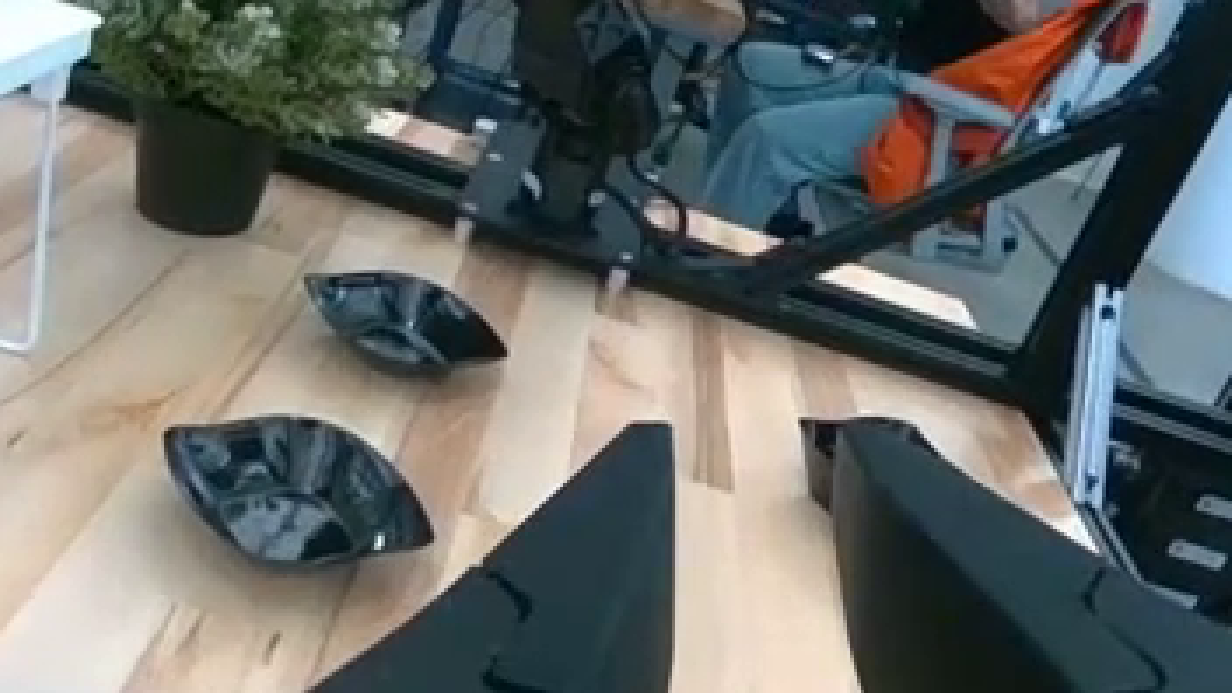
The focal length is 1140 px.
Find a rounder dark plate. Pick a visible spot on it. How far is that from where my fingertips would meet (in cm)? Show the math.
Where the fingertips would meet: at (763, 483), depth ≈ 11.0 cm
Rounder dark plate: at (288, 484), depth ≈ 44.8 cm
Forward = object depth - fingertip depth = 44.8 - 11.0 = 33.8 cm
Right of the fingertips ≈ -15.6 cm
Down from the fingertips ≈ 6.0 cm
Total distance = √(forward² + right² + down²) = √(33.8² + (-15.6)² + 6.0²) = 37.7 cm
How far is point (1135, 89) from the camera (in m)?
0.719
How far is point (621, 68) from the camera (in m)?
0.711
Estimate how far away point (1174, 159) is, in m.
0.723
